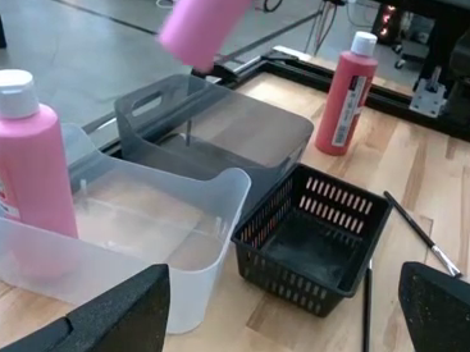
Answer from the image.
Is the gripper's horizontal pixel coordinate larger or smaller than the white cap at column 9, row 82's, when x is measured from the left edge of the camera image?
A. larger
B. smaller
A.
Suppose someone pokes the white cap at column 9, row 82 so it slides left in the picture; does it go away from the centre or toward the centre of the frame?
A. toward the centre
B. away from the centre
B.
